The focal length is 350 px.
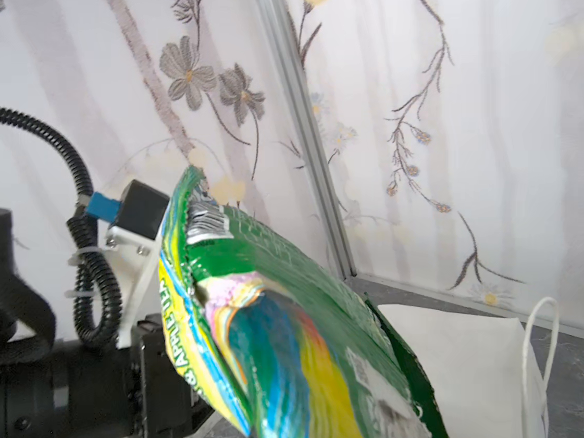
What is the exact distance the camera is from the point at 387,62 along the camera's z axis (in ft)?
1.955

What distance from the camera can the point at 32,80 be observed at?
1.394ft

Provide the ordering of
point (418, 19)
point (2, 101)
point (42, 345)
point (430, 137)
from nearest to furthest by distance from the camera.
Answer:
point (42, 345) < point (2, 101) < point (418, 19) < point (430, 137)

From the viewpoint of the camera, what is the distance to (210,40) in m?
0.591

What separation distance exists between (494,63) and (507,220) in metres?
0.227

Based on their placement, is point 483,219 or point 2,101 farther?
point 483,219

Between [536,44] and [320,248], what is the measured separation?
506 mm

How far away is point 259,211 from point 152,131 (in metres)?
0.246

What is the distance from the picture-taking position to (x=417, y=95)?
1.936 feet

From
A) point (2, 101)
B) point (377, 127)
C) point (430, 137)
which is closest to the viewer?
point (2, 101)

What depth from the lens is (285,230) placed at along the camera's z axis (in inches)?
29.35

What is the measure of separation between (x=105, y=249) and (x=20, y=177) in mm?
328

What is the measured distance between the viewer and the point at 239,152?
652 millimetres

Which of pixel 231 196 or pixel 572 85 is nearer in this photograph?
pixel 572 85

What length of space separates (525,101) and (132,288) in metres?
0.540

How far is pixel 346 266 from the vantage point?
2.832ft

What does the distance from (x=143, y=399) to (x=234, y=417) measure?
0.133 metres

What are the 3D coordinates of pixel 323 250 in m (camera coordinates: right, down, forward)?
(0.073, 0.071, 0.837)

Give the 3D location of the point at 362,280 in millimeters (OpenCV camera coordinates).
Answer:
(164, 137, 836)

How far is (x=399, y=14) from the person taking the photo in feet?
1.811

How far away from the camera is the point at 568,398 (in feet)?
1.597

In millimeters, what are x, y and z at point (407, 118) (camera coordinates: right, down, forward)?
(192, -156, 619)

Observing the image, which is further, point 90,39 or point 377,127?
point 377,127
